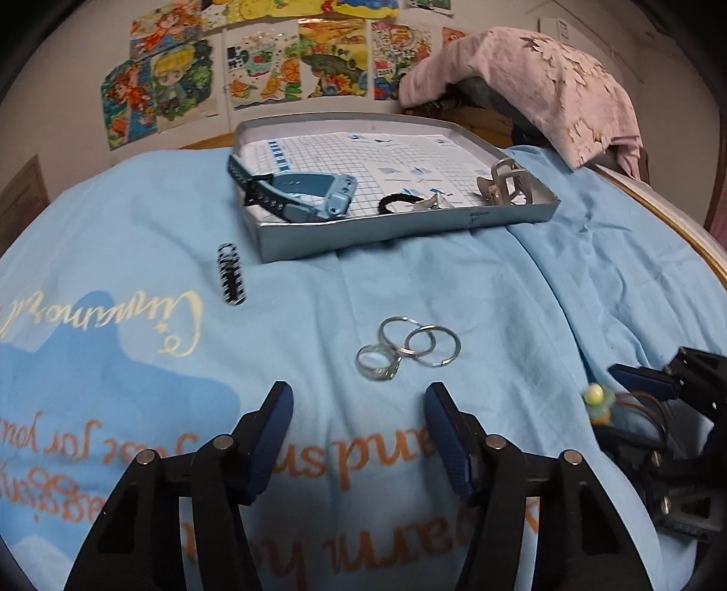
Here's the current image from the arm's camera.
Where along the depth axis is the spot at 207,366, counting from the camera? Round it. 0.13 metres.
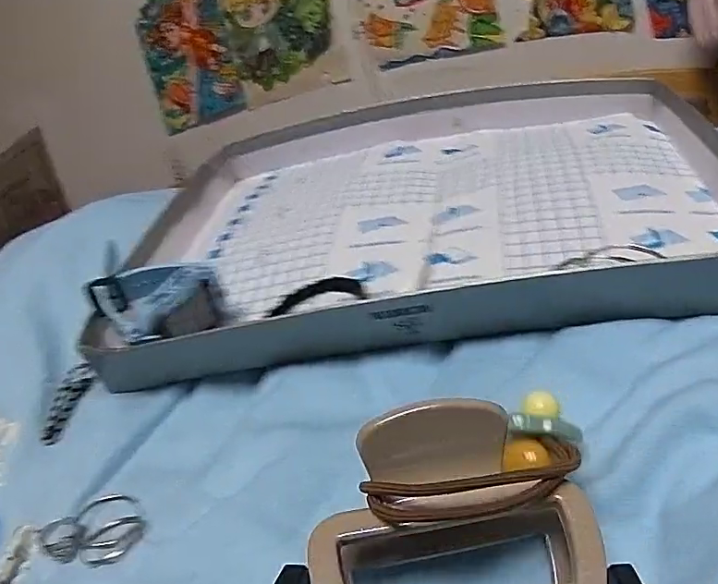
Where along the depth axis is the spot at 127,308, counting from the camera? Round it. 0.30 metres.
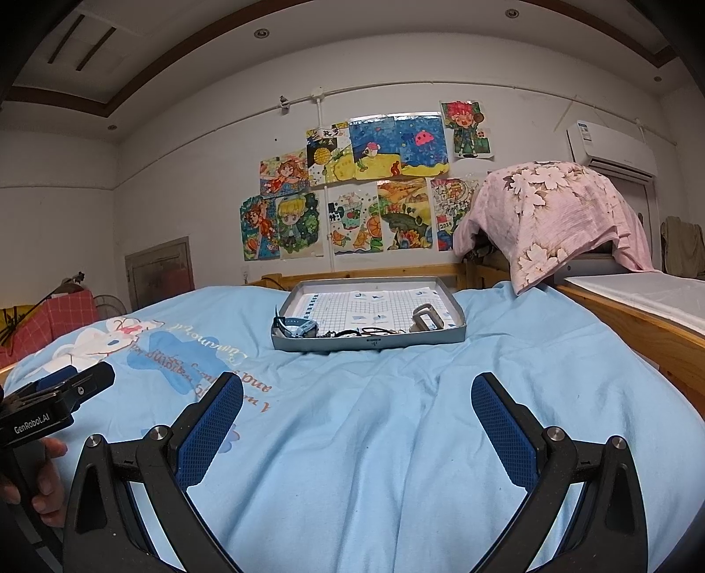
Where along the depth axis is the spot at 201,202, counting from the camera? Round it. 1.50 metres.
